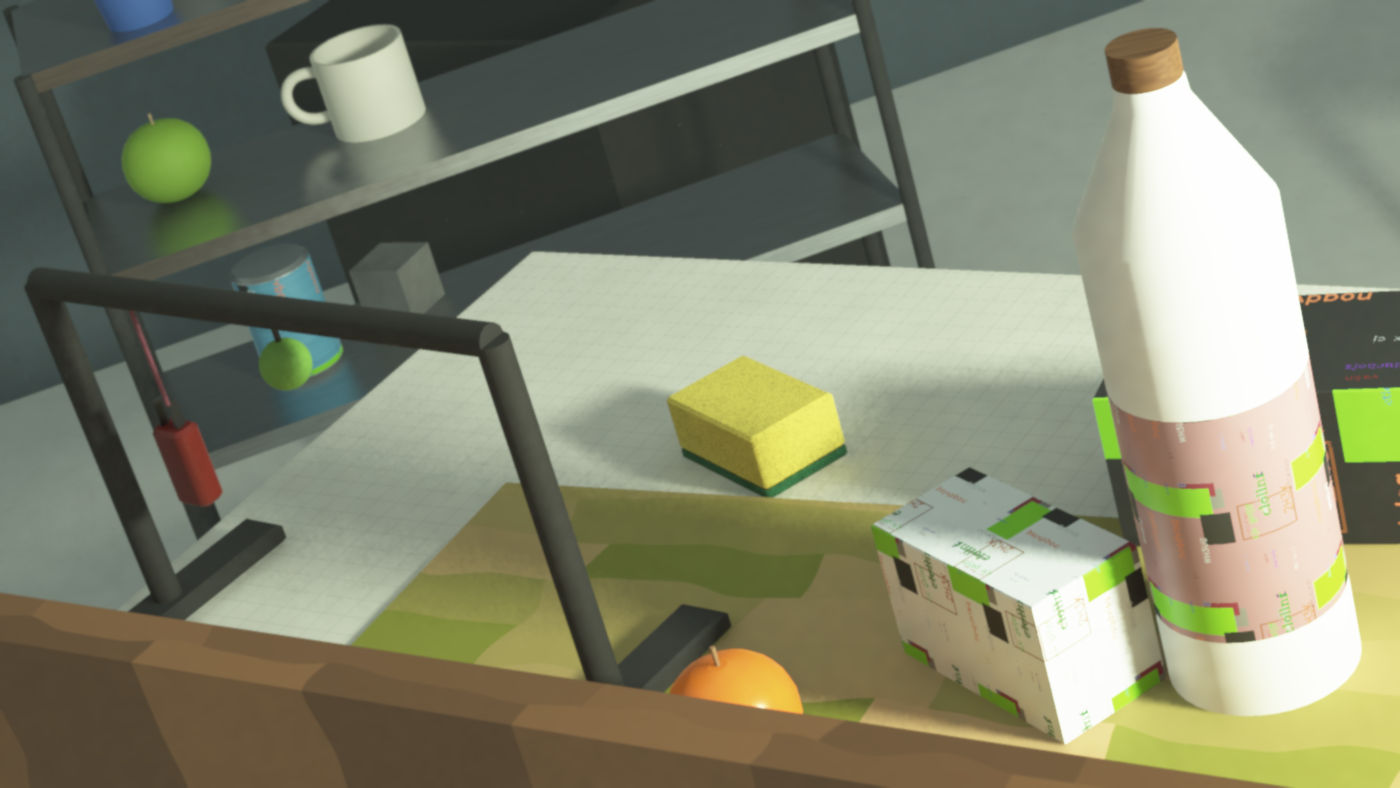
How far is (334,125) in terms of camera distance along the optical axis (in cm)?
258.1

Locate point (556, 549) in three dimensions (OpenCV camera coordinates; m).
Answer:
(-0.068, 0.074, 1.363)

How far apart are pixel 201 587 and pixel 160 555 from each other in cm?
3.3

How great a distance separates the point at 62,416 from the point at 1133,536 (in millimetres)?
2932

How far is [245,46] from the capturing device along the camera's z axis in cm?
410.2

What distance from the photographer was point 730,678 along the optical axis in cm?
131.3

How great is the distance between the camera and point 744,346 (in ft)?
5.71

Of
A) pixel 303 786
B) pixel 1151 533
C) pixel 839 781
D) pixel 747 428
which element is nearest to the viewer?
pixel 839 781

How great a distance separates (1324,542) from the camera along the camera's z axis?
4.126ft

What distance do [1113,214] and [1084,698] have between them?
239 mm

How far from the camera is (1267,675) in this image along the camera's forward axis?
127.2 centimetres

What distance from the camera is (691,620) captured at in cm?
145.3

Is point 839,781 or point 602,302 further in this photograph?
point 602,302

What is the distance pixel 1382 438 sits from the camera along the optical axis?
4.407 ft

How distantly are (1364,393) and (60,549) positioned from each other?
2.69 metres

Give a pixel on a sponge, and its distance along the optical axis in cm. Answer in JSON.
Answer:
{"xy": [757, 426], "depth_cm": 156.1}

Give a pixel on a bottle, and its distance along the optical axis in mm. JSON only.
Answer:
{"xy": [1212, 397], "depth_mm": 1206}

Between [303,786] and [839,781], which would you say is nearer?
[839,781]

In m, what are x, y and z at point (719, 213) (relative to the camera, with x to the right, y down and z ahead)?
(0.018, -0.170, 2.699)
